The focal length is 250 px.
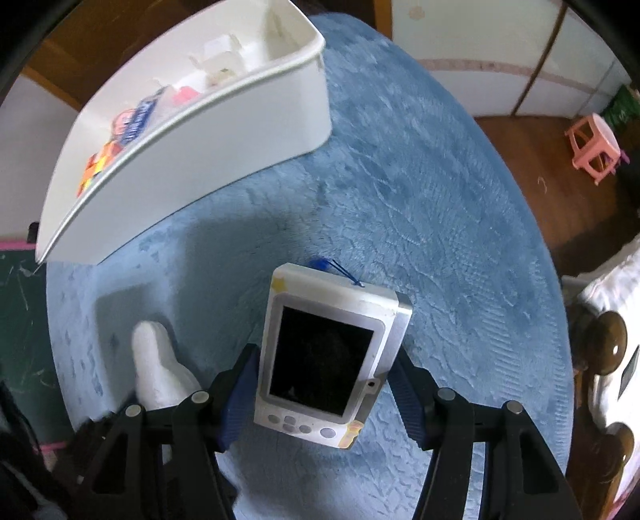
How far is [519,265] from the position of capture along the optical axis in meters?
0.11

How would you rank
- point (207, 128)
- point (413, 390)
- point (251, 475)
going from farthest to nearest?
point (251, 475), point (207, 128), point (413, 390)

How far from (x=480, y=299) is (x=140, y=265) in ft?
0.79

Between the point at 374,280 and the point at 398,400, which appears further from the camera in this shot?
the point at 374,280

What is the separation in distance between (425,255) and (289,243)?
7.6 centimetres

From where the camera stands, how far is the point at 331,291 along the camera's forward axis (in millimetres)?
92

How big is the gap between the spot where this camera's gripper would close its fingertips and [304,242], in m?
0.06

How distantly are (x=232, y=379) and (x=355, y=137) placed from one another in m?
0.15

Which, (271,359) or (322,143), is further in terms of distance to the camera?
(322,143)

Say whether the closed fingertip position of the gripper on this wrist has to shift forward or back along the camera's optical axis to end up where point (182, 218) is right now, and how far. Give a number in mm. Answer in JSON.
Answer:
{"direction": "forward", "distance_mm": 28}

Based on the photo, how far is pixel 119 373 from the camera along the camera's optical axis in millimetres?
159

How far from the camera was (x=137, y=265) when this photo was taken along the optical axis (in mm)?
163

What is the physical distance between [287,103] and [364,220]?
3.05 inches

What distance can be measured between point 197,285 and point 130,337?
0.303ft

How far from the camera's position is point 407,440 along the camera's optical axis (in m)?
0.12

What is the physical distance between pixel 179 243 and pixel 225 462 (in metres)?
0.16

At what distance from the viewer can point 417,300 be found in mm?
123

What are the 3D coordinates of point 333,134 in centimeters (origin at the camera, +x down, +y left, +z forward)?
(-9.8, -0.7, 14.3)

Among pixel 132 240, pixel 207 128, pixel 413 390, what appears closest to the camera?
pixel 413 390

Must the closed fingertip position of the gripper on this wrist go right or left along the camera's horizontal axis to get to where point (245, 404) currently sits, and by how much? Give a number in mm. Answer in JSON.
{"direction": "left", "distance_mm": 33}

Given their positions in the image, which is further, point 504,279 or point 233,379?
point 504,279

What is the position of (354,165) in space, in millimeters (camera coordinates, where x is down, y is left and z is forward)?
(-71, -18, 138)

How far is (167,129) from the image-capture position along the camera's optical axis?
0.09 meters

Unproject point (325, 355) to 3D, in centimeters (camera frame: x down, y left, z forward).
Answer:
(2.9, -0.1, 9.7)

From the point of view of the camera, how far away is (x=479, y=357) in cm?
11.3

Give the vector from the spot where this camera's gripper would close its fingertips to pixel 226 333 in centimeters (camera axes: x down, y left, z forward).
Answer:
(-0.5, 6.1, 1.2)

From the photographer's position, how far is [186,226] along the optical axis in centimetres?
15.6
